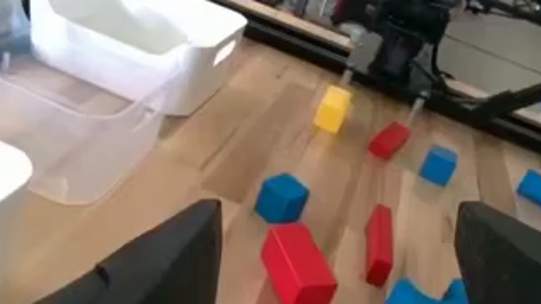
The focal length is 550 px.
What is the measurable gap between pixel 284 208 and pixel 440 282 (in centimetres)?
14.2

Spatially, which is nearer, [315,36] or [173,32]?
[173,32]

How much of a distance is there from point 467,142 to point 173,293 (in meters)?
0.685

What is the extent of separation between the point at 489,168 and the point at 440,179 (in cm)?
11.4

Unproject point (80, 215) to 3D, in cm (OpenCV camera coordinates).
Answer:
(-13.3, 4.4, 39.5)

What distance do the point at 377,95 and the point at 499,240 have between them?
0.679m

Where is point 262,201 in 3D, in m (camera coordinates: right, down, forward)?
(-0.005, 0.040, 0.448)

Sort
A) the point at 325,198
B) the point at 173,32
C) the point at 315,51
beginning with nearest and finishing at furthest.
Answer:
1. the point at 325,198
2. the point at 173,32
3. the point at 315,51

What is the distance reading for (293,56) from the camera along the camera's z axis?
0.783m

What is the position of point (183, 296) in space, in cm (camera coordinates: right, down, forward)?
(-1.2, 2.1, 8.0)

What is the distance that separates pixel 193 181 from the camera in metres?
0.465

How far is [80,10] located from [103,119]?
319 millimetres

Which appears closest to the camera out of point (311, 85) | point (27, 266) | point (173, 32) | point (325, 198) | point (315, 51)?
point (27, 266)

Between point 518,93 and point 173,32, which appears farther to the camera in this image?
point 518,93

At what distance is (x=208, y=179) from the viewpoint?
1.553 ft

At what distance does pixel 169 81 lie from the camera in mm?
483

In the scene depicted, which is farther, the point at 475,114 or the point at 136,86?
the point at 475,114

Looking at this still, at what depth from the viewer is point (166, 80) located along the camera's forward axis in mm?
477

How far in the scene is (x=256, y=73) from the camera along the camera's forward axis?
0.691 meters

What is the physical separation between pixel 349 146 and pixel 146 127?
0.244 metres

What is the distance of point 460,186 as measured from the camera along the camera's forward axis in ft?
1.941

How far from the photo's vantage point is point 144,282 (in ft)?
0.234

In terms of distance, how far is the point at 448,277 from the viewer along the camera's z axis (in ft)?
1.486
